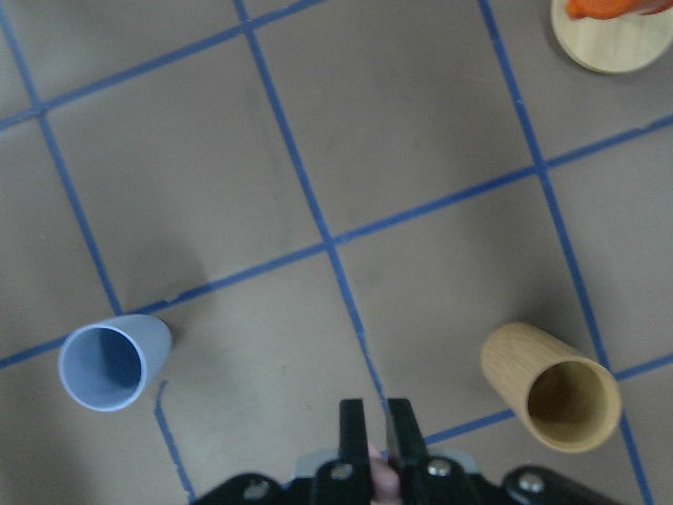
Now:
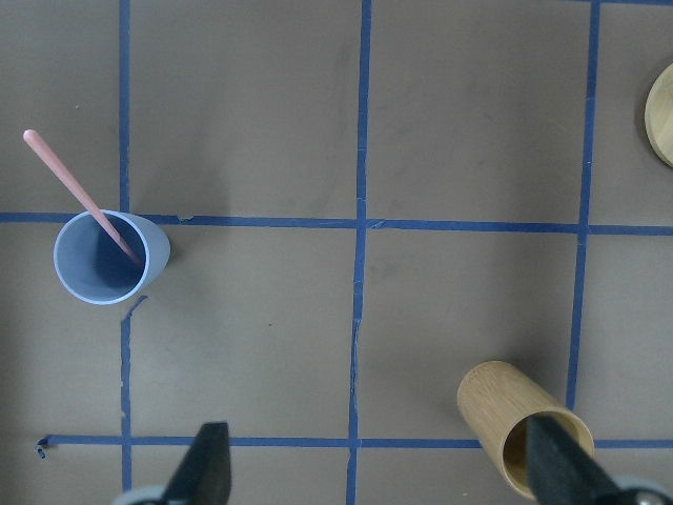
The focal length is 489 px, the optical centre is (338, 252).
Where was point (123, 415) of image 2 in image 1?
[187, 493]
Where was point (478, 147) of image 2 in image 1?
[409, 131]
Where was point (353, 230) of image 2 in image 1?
[324, 252]
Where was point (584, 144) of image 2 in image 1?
[509, 87]
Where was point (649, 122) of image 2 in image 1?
[562, 39]
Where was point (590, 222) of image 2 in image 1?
[545, 158]
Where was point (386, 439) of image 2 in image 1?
[431, 433]
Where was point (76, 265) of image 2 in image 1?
[86, 381]
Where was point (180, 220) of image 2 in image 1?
[168, 302]
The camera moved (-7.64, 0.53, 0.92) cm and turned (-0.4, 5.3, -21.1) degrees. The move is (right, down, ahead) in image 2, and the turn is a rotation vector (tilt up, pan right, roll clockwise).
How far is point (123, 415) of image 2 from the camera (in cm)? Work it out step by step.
Same point in image 1: (187, 493)
Lens distortion: small
Without the rotation = (187, 493) rotated by (0.4, -5.3, 21.1) degrees = (57, 417)
Shift in x = 57 - 123 = -66 px
Pixels from centre = 57 - 338 = -281 px
Depth = (focal length * move right - pixels from centre * move ahead) / shift = (489 * (-7.64) - (-281) * 0.92) / (-66) = (-3735.96 - (-258.52)) / (-66) = -3477.44 / (-66) = 52.7 cm
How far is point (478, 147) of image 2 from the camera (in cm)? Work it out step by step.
Same point in image 1: (409, 131)
Lens distortion: small
Without the rotation = (409, 131) rotated by (0.4, -5.3, 21.1) degrees = (403, 154)
Shift in x = 403 - 478 = -75 px
Pixels from centre = 403 - 338 = 65 px
Depth = (focal length * move right - pixels from centre * move ahead) / shift = (489 * (-7.64) - 65 * 0.92) / (-75) = (-3735.96 - 59.8) / (-75) = -3795.76 / (-75) = 50.6 cm
